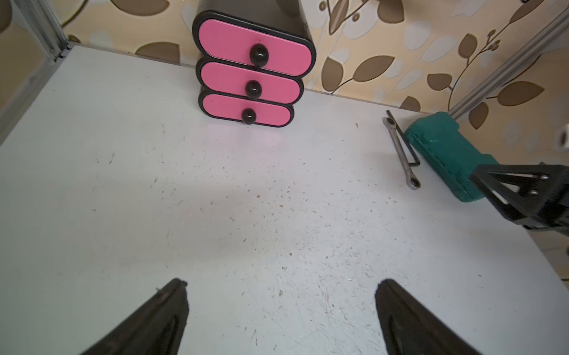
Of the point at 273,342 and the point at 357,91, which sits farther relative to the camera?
the point at 357,91

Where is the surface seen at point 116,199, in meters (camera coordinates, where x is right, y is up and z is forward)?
(-0.247, -0.033, 0.293)

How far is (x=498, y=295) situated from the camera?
39.8 centimetres

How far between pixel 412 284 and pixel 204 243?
37.0 centimetres

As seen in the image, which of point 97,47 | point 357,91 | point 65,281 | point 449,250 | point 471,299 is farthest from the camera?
point 357,91

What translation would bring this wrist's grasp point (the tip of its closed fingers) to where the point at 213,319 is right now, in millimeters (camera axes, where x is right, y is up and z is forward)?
(-90, -123, 161)

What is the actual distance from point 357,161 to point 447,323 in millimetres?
320

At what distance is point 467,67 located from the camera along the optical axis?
0.610 m

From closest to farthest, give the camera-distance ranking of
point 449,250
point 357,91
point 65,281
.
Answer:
point 65,281, point 449,250, point 357,91

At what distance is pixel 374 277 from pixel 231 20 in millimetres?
445

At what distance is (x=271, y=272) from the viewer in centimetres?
30.3

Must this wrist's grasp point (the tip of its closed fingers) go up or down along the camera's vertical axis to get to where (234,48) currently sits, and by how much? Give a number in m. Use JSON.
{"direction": "up", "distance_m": 0.238}

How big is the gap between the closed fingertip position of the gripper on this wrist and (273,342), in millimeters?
228

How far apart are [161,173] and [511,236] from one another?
0.809 metres

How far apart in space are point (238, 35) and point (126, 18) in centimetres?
31.6

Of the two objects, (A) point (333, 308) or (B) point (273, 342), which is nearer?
(B) point (273, 342)

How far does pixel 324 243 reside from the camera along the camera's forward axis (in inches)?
13.82

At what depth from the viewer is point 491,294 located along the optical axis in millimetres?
396

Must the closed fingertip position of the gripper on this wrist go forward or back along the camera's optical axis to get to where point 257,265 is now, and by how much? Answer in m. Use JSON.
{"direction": "forward", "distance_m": 0.207}

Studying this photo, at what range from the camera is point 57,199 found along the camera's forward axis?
273mm

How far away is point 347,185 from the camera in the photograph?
1.415ft

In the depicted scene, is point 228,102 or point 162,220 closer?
point 162,220

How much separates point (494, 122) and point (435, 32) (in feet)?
1.254

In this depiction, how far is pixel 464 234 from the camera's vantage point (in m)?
0.456

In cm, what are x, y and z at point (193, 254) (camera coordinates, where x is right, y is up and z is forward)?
(-12.9, -10.6, 28.6)

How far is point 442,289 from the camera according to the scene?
0.371m

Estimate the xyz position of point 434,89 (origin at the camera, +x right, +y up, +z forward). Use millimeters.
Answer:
(507, 273, 664)
